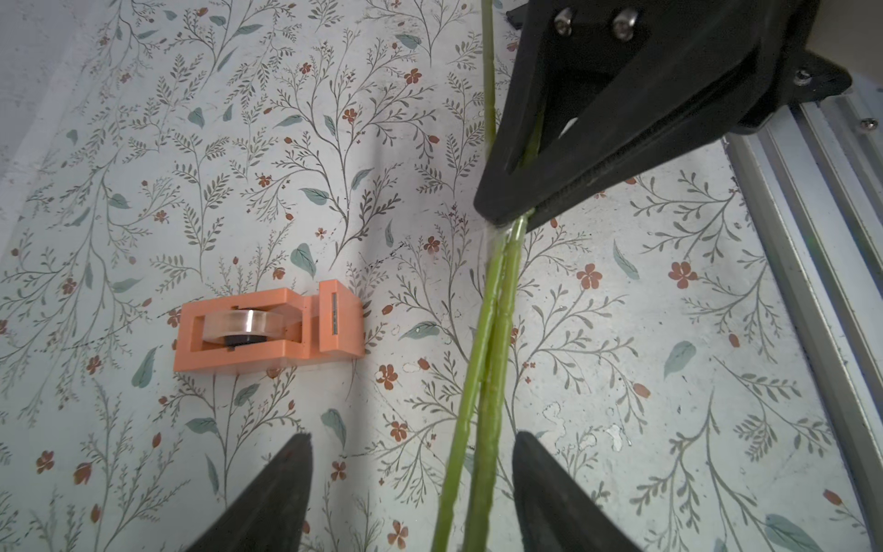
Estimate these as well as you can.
Lateral offset, tool tip to the small orange block-shaped tape dispenser near (323, 326)? No need to be exact.
6cm to the left

How far is it, along the gripper's heading, from the fingertips to the small orange block-shaped tape dispenser near (323, 326)? No need to be exact.
~10cm

